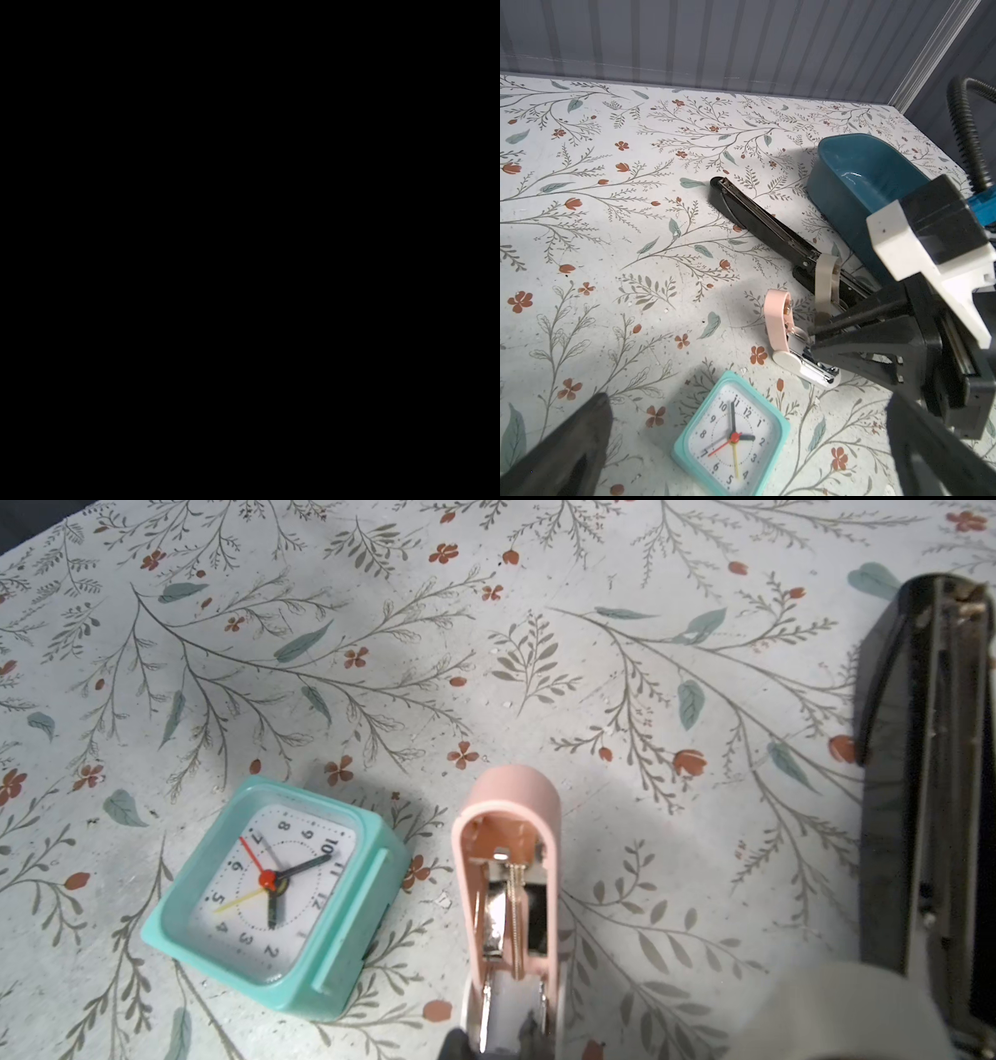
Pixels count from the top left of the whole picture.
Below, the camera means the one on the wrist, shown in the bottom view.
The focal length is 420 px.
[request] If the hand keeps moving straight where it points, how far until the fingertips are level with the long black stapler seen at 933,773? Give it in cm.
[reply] 4.5
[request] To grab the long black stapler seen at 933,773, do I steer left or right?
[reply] right
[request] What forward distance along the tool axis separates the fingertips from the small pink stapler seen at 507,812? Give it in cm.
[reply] 1.4
